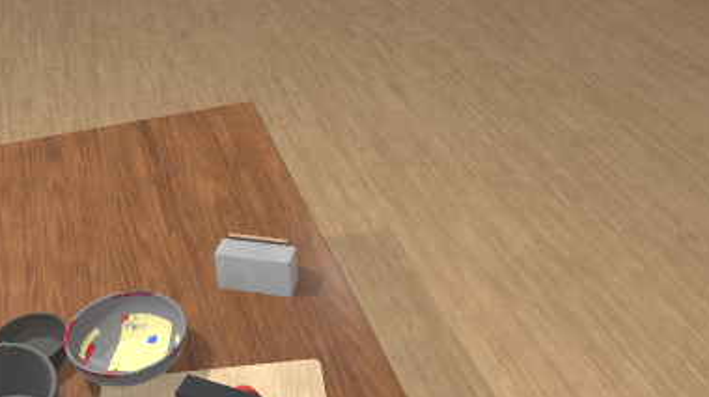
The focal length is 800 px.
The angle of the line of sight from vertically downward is 55 deg.
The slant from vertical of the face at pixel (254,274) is 0 deg.
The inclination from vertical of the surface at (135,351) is 90 deg.
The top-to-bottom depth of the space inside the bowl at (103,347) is 2.0 inches.
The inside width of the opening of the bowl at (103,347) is 5.7 inches.
